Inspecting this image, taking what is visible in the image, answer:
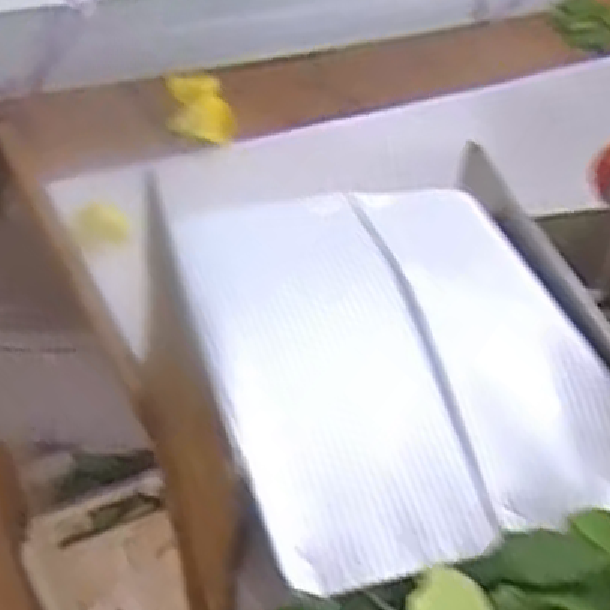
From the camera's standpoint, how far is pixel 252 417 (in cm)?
42.9

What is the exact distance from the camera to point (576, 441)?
462 millimetres

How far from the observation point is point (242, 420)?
42.8 cm

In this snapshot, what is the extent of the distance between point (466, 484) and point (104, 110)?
549 millimetres

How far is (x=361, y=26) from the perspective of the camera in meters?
0.952

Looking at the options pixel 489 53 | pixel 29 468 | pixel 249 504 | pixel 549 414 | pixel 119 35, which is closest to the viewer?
pixel 249 504

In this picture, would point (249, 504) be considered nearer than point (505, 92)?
Yes

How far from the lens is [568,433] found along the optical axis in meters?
0.463

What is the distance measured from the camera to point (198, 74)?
91.4 cm

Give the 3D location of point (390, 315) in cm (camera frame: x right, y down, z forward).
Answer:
(3.6, 0.4, 47.0)

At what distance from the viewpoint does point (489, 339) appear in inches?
18.85

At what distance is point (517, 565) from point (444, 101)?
554 millimetres

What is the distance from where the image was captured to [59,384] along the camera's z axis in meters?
1.269

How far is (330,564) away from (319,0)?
61.0cm

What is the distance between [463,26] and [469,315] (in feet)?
1.892

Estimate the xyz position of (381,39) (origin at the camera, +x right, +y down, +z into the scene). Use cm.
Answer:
(6.8, -23.7, 96.9)

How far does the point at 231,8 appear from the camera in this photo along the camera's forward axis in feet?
2.894

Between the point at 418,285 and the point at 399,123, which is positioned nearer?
the point at 418,285

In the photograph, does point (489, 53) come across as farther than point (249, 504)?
Yes

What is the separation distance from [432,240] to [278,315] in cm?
10.3

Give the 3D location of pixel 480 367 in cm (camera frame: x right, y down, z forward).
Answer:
(7.4, 2.7, 47.1)

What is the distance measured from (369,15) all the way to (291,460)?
0.607 m

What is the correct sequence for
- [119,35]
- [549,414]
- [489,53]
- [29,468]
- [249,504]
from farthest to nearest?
[29,468]
[489,53]
[119,35]
[549,414]
[249,504]
